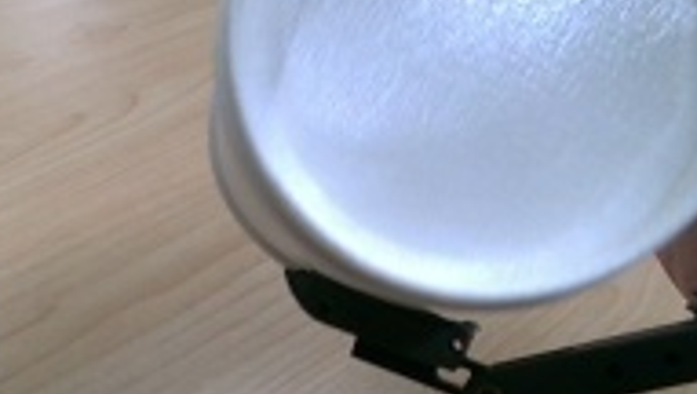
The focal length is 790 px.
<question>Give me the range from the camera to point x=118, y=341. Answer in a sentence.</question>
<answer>I'd say 0.258 meters.</answer>
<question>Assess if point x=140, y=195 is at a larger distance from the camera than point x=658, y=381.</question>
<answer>yes</answer>
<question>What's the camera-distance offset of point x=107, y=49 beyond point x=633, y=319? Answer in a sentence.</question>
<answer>It's 0.095 meters farther away.</answer>
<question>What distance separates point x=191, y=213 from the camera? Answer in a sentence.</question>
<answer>The depth is 0.321 meters.</answer>
